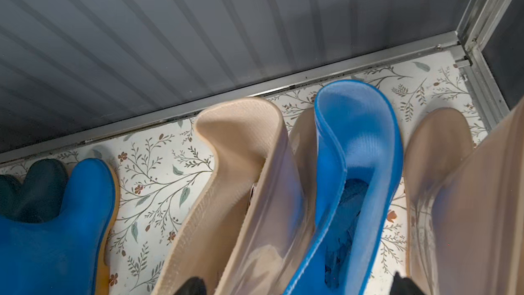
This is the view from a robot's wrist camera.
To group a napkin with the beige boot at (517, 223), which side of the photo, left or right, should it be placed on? right
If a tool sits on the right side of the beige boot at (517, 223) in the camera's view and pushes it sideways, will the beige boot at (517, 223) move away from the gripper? no
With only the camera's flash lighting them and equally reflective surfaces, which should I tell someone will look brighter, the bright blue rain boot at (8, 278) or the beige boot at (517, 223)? the beige boot
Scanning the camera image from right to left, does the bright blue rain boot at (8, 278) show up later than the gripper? yes
